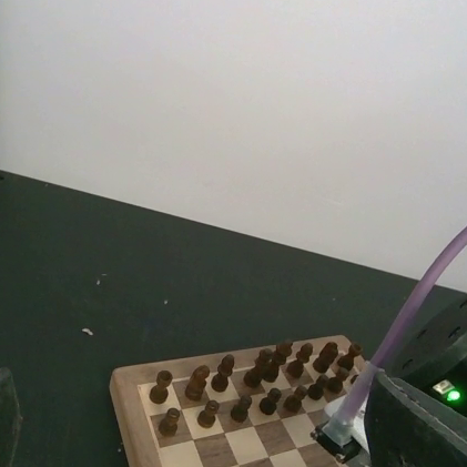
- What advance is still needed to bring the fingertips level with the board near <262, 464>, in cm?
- 18.4 centimetres
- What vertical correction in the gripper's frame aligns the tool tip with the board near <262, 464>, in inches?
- down by 10.0 inches
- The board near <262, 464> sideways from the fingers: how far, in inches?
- right by 2.2 inches
